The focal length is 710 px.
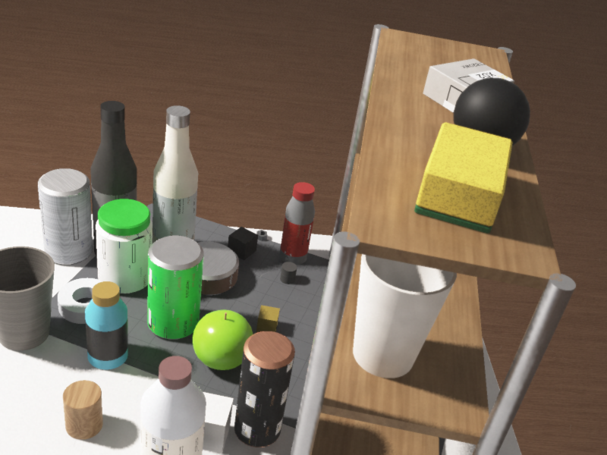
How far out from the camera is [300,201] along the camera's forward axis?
1.009 metres

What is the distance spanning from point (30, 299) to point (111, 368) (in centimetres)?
12.8

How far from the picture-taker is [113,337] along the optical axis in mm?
827

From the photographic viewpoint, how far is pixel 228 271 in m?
0.978

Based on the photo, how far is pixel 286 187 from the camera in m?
2.462

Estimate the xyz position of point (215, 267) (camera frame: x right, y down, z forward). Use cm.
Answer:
(-12.1, 5.5, 98.1)

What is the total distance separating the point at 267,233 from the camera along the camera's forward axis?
3.687ft

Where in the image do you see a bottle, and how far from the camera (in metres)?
(106, 327), 0.814 metres

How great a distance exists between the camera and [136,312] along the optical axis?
0.940m

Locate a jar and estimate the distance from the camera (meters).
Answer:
[124, 244], 0.909 meters

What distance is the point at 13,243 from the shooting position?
102.0 centimetres

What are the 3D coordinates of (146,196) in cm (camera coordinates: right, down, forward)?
(-50.6, -10.2, 230.8)

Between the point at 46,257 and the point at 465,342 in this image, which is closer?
the point at 465,342

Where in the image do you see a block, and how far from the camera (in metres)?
(243,243), 1.041 metres

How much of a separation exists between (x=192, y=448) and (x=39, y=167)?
1.872 meters

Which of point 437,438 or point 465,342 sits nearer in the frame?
point 465,342

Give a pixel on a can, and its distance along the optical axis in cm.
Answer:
(263, 388), 73.3 cm

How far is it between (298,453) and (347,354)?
10.0 centimetres

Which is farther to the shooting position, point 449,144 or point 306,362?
point 306,362

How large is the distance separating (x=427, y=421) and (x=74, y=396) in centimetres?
37.5

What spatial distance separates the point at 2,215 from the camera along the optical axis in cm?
106.9
